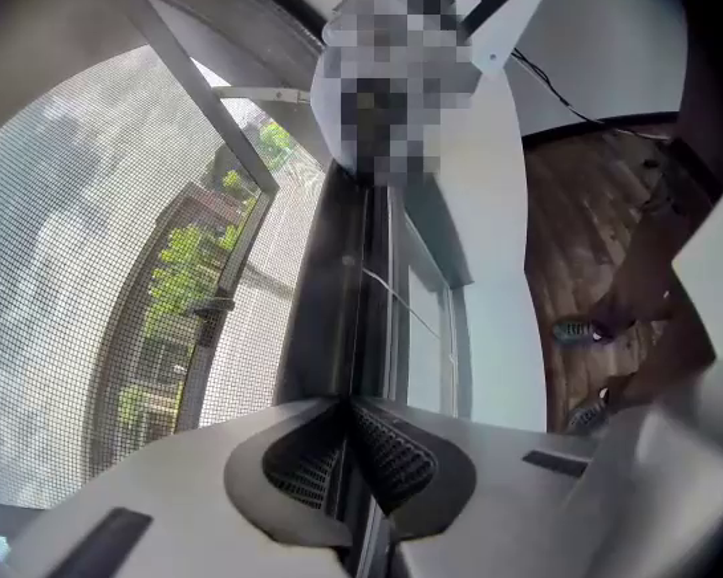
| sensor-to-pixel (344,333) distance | 4.9 inches |
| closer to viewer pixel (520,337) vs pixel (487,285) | pixel (520,337) |
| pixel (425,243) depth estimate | 28.4 inches |
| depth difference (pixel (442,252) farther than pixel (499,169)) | 12.3 inches |
